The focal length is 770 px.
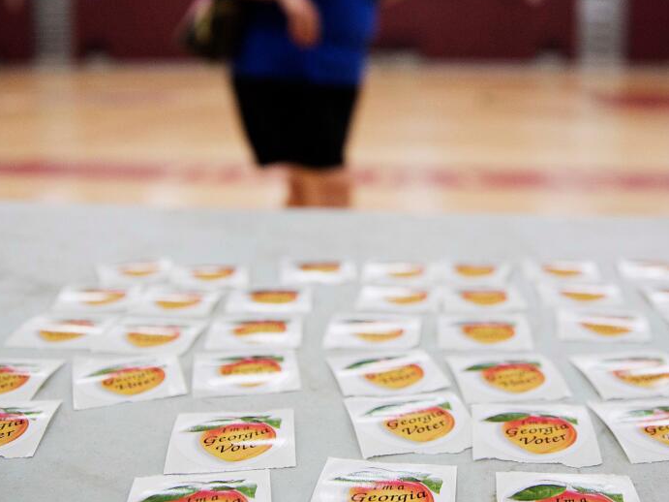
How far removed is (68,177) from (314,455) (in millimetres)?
3159

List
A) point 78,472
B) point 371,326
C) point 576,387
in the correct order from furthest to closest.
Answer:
point 371,326 > point 576,387 > point 78,472

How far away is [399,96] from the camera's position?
7890 millimetres

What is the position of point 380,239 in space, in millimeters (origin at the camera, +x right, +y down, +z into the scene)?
(55, -13, 907)

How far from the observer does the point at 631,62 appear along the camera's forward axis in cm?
1286

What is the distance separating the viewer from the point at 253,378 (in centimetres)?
53

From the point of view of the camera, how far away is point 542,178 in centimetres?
329

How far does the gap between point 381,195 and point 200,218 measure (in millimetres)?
1987

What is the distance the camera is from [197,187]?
318 cm

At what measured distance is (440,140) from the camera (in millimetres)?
4580

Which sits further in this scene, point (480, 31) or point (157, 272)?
point (480, 31)

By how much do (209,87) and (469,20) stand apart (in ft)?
17.7

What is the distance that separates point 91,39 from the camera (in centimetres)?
1403

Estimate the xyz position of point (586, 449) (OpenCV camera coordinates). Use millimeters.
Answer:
(145, 114, 437)

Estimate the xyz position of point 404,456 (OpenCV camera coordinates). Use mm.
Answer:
(40, 117, 436)

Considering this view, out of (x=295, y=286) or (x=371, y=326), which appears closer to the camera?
(x=371, y=326)

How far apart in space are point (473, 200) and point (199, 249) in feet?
6.87

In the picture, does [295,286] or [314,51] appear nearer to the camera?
[295,286]

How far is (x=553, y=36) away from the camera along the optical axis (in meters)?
12.8

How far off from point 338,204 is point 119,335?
1.06m

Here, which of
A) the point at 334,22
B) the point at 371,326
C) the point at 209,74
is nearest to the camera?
the point at 371,326

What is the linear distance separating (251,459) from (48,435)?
0.12 m

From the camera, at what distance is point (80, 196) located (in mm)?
2961
